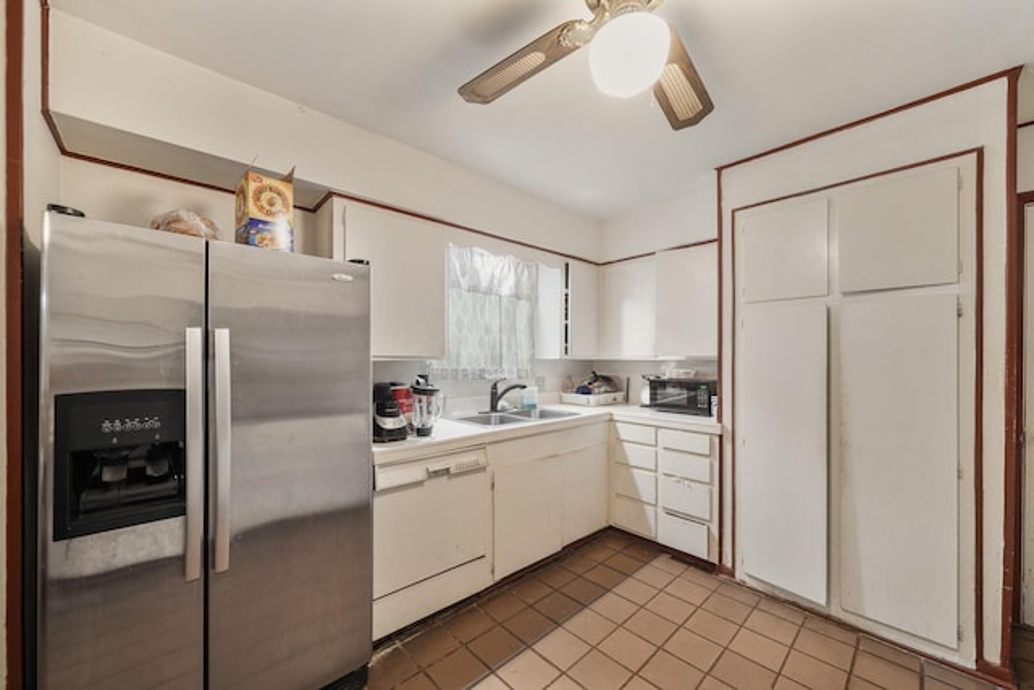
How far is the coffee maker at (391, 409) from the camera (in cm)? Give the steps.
Edge pixels: (390, 382), (389, 442)
True size ≈ 27.6 cm
Size in pixels = sqrt((390 - 389)^2 + (442 - 382)^2) = 60 px
Focal length ≈ 400 px
Depth = focal length * true size / size in pixels = 400 * 27.6 / 60 = 184.0 cm
